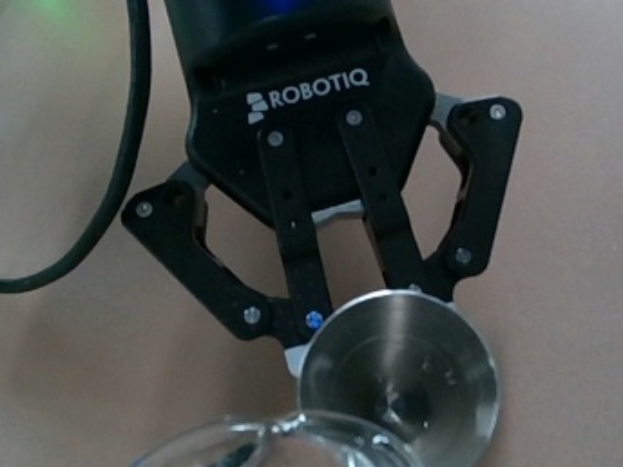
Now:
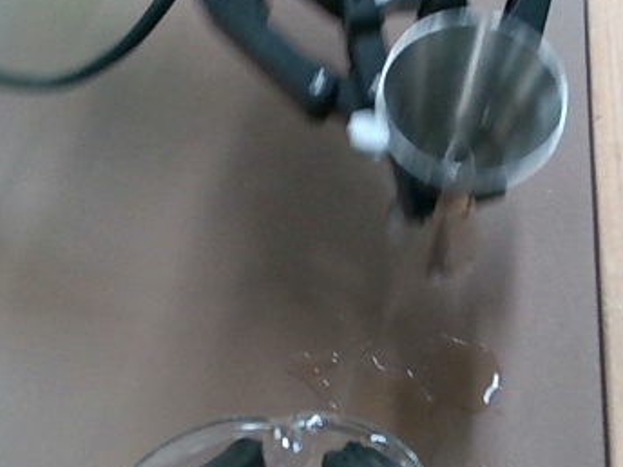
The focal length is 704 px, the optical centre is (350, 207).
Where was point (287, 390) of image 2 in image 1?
out of view
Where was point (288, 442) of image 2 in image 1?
moved
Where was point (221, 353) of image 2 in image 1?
hidden
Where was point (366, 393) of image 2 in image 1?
out of view
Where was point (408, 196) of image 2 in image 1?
moved
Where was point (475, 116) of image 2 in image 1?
moved
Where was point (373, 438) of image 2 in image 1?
on the gripper
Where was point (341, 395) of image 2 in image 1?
out of view
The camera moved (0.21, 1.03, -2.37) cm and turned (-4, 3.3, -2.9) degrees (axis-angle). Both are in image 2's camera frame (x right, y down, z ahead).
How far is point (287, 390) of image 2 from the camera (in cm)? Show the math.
In image 1: out of view, so can't triangulate
Depth by eye ≈ 34.1 cm
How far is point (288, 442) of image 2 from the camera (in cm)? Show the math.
In image 1: it moved, so can't triangulate
Depth by eye ≈ 14.0 cm
